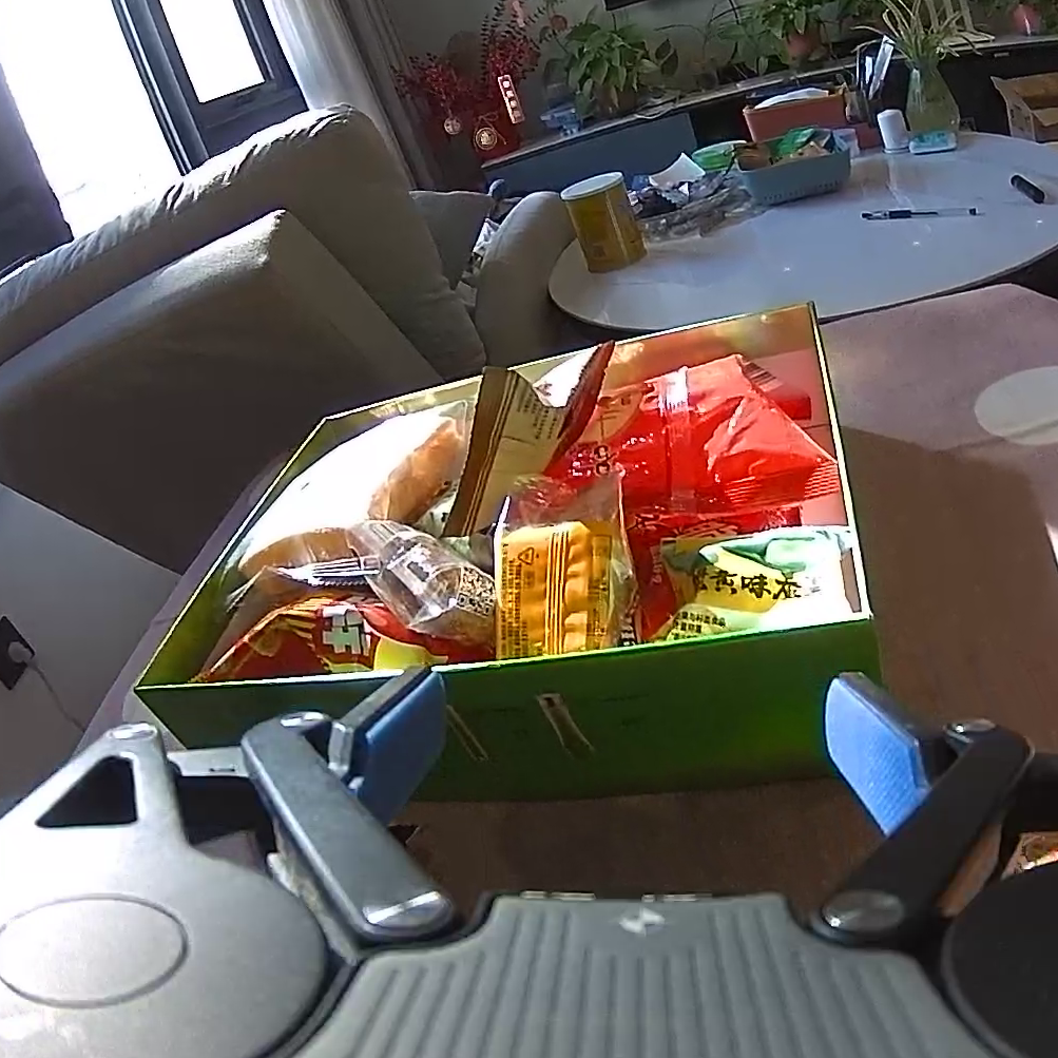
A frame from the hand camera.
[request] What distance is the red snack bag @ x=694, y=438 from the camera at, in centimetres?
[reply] 29.0 cm.
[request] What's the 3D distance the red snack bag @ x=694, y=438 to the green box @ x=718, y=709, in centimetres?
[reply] 11.4 cm.
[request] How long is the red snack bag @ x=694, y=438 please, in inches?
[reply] 3.6 in.
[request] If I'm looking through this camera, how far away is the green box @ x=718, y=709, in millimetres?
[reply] 207 mm.
